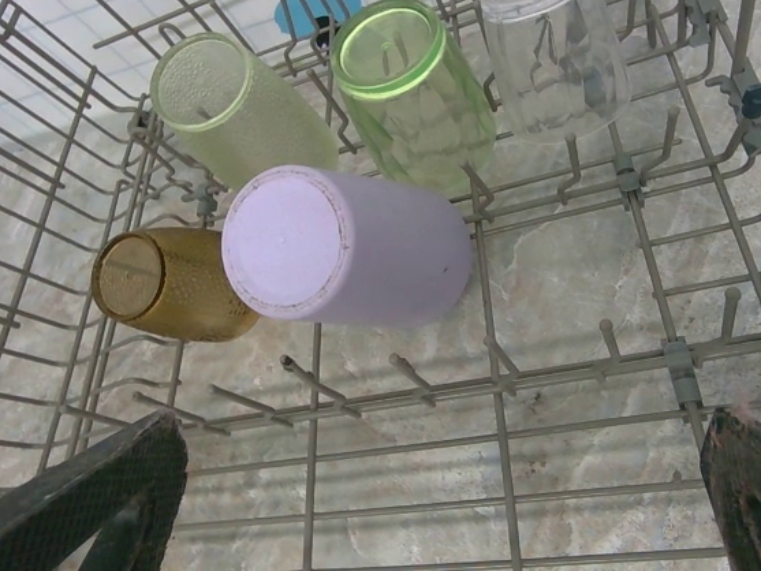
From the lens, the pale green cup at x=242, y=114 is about 278 mm away.
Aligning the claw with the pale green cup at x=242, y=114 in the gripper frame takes 103 mm to the left and 12 mm up.
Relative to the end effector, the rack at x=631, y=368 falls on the right.
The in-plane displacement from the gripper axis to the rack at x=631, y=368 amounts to 94 mm to the right and 96 mm down.
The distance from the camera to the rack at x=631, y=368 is 261 mm.
